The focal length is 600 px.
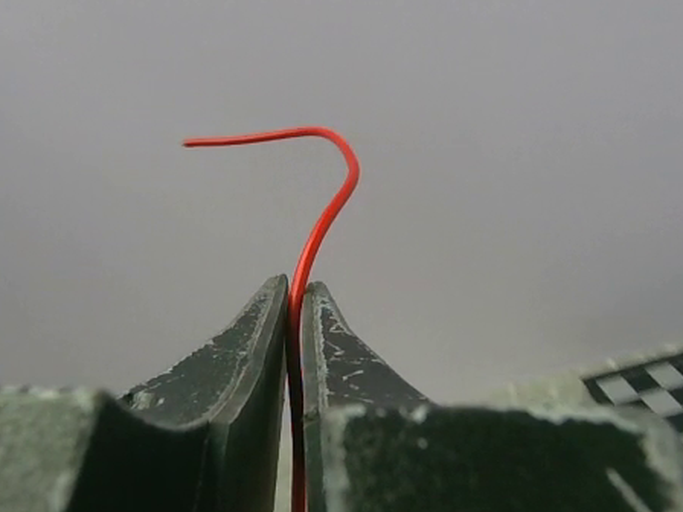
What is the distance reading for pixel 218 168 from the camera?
2.005ft

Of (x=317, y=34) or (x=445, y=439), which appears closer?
(x=445, y=439)

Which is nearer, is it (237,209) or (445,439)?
(445,439)

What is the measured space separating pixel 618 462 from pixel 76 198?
638 mm

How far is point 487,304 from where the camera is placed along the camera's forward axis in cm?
77.6

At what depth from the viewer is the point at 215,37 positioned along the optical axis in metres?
0.544

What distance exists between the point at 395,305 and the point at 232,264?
211mm

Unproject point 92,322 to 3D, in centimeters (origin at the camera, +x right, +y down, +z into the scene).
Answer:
(-28.7, 7.6, 67.9)

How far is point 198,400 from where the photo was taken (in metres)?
0.076

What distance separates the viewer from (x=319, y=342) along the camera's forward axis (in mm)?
102

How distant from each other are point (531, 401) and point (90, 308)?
22.77 inches

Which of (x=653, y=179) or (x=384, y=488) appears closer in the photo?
(x=384, y=488)

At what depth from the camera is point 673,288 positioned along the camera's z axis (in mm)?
826

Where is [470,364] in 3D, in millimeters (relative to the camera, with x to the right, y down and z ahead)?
(174, 147, 827)

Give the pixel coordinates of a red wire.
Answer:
[337,201]

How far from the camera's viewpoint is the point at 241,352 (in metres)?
0.095

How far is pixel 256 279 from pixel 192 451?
0.651m

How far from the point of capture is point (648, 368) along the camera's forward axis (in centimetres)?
82.3
